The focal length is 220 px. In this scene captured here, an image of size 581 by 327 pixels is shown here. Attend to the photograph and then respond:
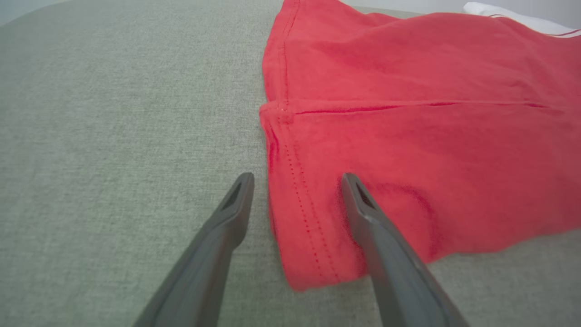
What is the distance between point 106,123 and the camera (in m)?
0.13

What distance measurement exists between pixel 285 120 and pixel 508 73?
185 millimetres

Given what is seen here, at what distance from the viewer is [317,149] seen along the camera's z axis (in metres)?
0.12

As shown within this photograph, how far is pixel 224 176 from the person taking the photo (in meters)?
0.11

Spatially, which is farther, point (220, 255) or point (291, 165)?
point (291, 165)

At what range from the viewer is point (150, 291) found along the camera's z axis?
87 mm

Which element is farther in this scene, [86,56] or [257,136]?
[86,56]

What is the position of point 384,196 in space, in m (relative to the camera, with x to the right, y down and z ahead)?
(0.047, 0.012, 0.110)

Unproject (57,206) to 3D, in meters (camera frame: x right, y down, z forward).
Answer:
(-0.113, 0.017, 0.101)

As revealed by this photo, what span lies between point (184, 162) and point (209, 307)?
3.04 inches

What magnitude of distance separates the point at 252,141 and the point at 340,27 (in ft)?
0.51

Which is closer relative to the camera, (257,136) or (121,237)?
(121,237)

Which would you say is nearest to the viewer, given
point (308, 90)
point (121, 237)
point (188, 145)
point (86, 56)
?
point (121, 237)

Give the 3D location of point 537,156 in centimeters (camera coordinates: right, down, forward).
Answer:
(14.6, -0.9, 12.3)

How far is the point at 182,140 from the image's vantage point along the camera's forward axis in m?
0.12

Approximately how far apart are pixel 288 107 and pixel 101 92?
12.7 cm

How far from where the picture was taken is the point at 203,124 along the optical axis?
129 millimetres

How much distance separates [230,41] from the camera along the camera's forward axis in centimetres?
18.4

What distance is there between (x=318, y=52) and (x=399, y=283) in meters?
0.16

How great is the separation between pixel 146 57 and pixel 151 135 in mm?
86

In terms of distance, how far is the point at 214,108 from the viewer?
137 millimetres

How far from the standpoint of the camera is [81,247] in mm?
93

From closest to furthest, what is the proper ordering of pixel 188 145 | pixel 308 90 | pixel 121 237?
pixel 121 237
pixel 188 145
pixel 308 90
